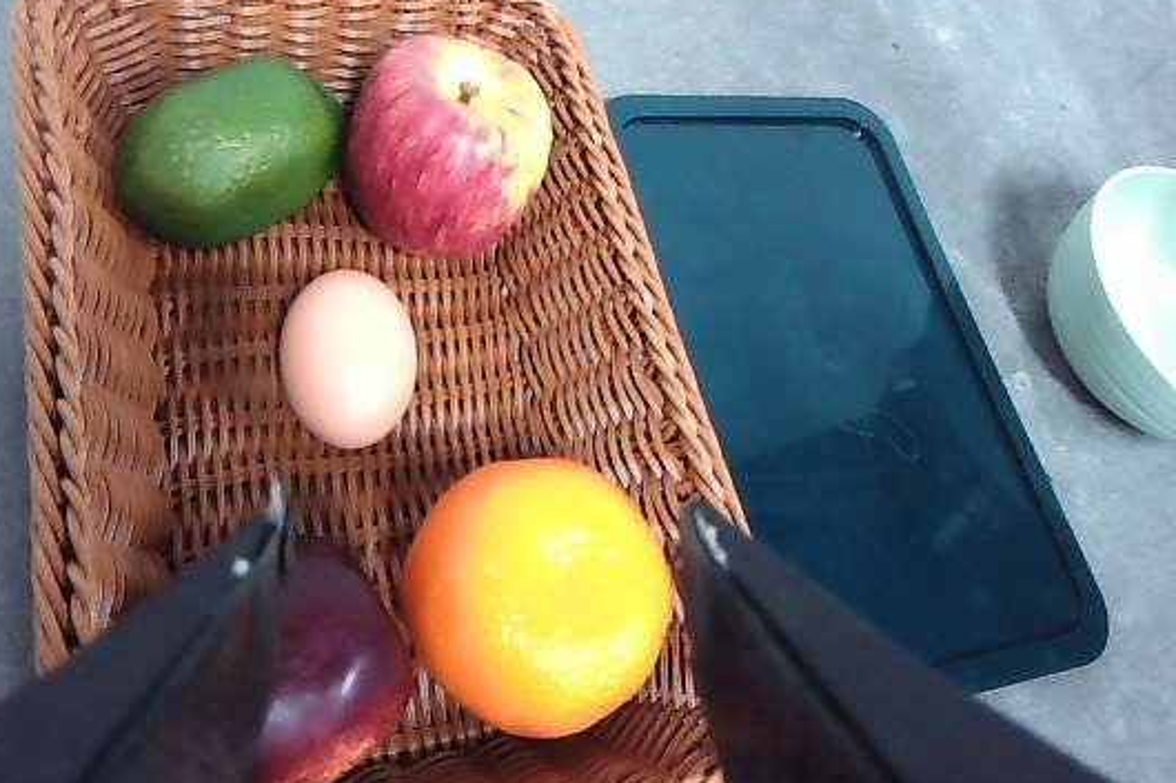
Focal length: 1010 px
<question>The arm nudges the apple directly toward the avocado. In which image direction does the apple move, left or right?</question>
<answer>left</answer>
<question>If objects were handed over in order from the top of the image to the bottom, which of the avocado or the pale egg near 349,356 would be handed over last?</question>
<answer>the pale egg</answer>
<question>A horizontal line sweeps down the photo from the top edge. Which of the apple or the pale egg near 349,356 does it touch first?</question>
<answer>the apple</answer>
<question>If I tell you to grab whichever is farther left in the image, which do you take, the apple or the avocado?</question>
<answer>the avocado</answer>
